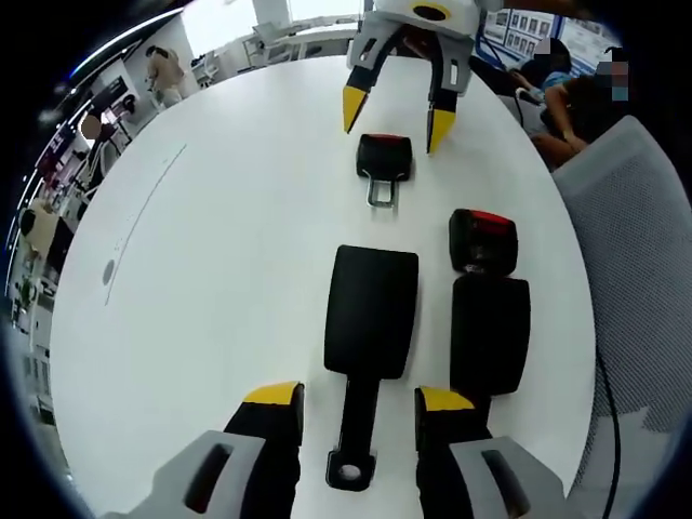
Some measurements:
Compare pixel (415, 158) with pixel (334, 449): which one is closer to the camera? Answer in a sentence.
Between pixel (415, 158) and pixel (334, 449), the one more in the foreground is pixel (334, 449).
Compare pixel (398, 253) with pixel (244, 302): which one is closer to the camera? Answer in a sentence.
Between pixel (398, 253) and pixel (244, 302), the one more in the foreground is pixel (398, 253).
distance from camera to pixel (191, 269)? Answer in a sentence.
From the lens, pixel (191, 269) is about 177 millimeters away.
Report the depth value at pixel (210, 258). Answer in a sentence.
Pixel (210, 258) sits 179 millimeters from the camera.
If you measured straight from pixel (210, 258) to pixel (415, 158) with a ruler, what would you get? Answer in a sentence.
Pixel (415, 158) lies at a distance from pixel (210, 258) of about 223 millimeters.
Where along the depth axis is pixel (211, 213), counting from the camera? Answer in a sentence.
Along the camera's viewing axis, pixel (211, 213) is 199 millimeters out.
Estimate the distance that separates pixel (211, 213) and pixel (334, 449). Answer in a sentence.
Pixel (211, 213) and pixel (334, 449) sit about 240 millimeters from each other.
I want to know how far pixel (244, 302) is from pixel (398, 253). Answer in a sentence.
The segment joining pixel (244, 302) and pixel (398, 253) has a length of 120 millimeters.
